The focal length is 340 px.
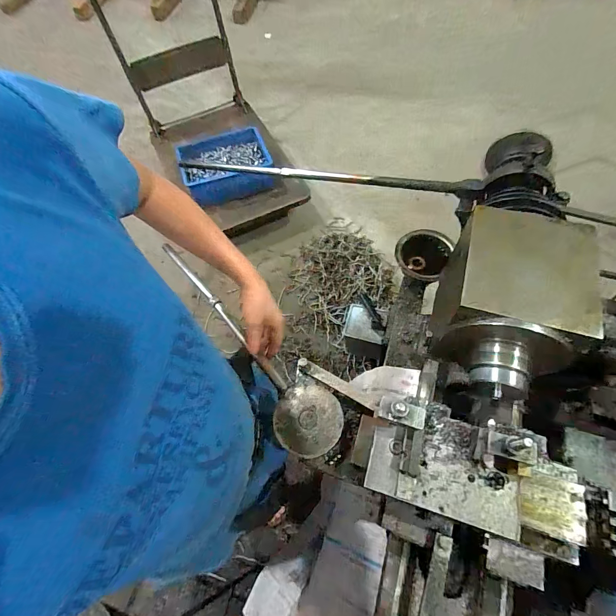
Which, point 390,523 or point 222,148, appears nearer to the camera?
point 390,523

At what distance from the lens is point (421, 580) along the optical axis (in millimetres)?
440

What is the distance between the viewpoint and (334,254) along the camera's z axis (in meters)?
1.611

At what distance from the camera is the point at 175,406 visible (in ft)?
0.932

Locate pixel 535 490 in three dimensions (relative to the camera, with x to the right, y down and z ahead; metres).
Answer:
(0.289, 0.232, 0.427)

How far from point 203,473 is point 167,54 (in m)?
2.097

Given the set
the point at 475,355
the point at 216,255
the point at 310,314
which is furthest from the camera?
the point at 310,314

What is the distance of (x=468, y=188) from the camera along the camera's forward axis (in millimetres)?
597

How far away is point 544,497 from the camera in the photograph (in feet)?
1.388

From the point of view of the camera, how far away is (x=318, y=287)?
1600 millimetres

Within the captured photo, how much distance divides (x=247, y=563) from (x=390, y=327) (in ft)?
3.203

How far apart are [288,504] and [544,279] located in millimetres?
1101

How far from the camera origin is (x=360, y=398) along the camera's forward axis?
1.582 ft

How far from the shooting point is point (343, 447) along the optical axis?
484 millimetres

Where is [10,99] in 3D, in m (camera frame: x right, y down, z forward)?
(-0.178, -0.124, 0.201)

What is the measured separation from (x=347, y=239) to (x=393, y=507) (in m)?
1.334

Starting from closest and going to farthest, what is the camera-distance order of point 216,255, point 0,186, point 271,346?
point 0,186 < point 216,255 < point 271,346

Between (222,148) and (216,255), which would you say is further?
(222,148)

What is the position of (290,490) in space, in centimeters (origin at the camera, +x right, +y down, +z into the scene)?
(-6.0, 64.9, 119.4)

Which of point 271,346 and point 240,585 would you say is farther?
point 240,585

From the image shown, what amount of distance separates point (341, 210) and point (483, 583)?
1.834 m

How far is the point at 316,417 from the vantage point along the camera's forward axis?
481 millimetres

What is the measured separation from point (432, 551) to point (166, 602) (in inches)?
42.39
